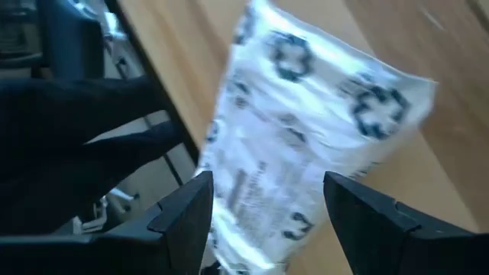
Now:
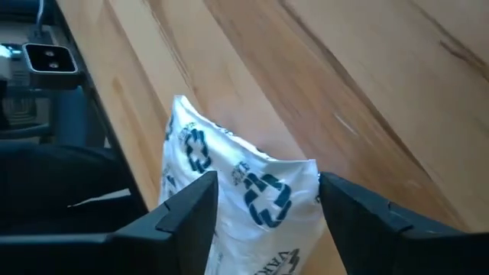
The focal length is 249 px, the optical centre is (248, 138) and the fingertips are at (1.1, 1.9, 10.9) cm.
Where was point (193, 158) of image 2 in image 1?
[284, 65]
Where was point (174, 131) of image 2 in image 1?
[256, 34]
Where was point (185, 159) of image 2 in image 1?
[271, 66]
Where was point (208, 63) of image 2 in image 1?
out of view
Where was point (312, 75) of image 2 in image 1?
out of view
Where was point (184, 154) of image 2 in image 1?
[270, 61]
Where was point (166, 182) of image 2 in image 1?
[235, 90]
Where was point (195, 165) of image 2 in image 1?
[287, 73]
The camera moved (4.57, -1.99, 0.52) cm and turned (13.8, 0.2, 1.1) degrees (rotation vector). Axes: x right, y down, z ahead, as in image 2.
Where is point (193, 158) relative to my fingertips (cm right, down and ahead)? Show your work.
In image 1: (284, 65)
Lens distortion: small
With the camera's turn undone = (284, 65) rotated by (-13.8, -0.2, -1.1) degrees = (281, 126)
Shift in x = 281 - 193 = 88 px
Pixels from centre = 281 - 248 = 33 px
Depth = (focal length * move right - pixels from centre * move ahead) / shift = (249 * 4.57 - 33 * 0.52) / 88 = (1137.93 - 17.16) / 88 = 1120.77 / 88 = 12.7 cm
Right of the camera = (x - centre x) * depth / focal length = (193 - 248) * 12.7 / 249 = -2.8 cm
Down from the camera = (y - centre y) * depth / focal length = (158 - 138) * 12.7 / 249 = 1.0 cm
From the fingertips = (right, down, depth) - fingertips = (-2.8, 1.0, 12.7) - (1.1, 1.9, 10.9) = (-3.9, -0.9, 1.8) cm
Between the fingers? no
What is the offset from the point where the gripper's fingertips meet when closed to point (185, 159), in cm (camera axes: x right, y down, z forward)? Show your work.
In image 1: (271, 66)
Lens distortion: small
With the camera's turn undone = (271, 66) rotated by (-13.8, -0.2, -1.1) degrees = (268, 127)
Shift in x = 268 - 185 = 83 px
Pixels from centre = 268 - 248 = 20 px
Depth = (focal length * move right - pixels from centre * move ahead) / shift = (249 * 4.57 - 20 * 0.52) / 83 = (1137.93 - 10.4) / 83 = 1127.53 / 83 = 13.6 cm
Right of the camera = (x - centre x) * depth / focal length = (185 - 248) * 13.6 / 249 = -3.4 cm
Down from the camera = (y - centre y) * depth / focal length = (159 - 138) * 13.6 / 249 = 1.1 cm
From the fingertips = (right, down, depth) - fingertips = (-3.4, 1.1, 13.6) - (1.1, 1.9, 10.9) = (-4.5, -0.8, 2.7) cm
Between the fingers? no
